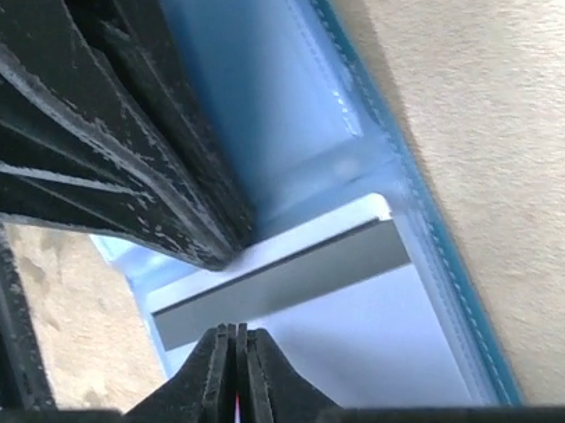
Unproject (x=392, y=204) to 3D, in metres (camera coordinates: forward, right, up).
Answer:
(0.143, 0.025, 0.002)

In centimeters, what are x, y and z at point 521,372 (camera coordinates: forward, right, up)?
(14.3, 5.5, -3.7)

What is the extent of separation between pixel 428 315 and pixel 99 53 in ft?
0.307

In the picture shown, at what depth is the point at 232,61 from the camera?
0.154 metres

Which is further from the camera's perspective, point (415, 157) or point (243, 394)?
point (415, 157)

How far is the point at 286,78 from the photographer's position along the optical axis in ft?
0.486

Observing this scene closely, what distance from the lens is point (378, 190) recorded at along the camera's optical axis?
5.67 inches

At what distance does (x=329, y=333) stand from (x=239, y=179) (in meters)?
0.047

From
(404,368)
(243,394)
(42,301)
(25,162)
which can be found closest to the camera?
(243,394)

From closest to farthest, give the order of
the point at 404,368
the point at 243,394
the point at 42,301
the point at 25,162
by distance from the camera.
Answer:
1. the point at 243,394
2. the point at 25,162
3. the point at 404,368
4. the point at 42,301

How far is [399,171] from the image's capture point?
0.143m

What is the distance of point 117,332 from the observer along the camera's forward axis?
0.686 ft

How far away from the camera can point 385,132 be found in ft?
0.472

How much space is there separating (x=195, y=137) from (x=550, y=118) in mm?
77

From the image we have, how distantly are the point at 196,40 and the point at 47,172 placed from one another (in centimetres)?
5.4

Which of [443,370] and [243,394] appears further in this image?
[443,370]

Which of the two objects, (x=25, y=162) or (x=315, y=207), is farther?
(x=315, y=207)

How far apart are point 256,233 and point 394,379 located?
5.1 cm

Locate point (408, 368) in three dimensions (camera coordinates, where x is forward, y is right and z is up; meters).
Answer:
(0.149, 0.030, -0.038)

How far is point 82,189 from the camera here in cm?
14.4

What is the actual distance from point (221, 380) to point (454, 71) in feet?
0.282

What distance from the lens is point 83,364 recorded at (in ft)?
0.726

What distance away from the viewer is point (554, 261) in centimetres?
13.6
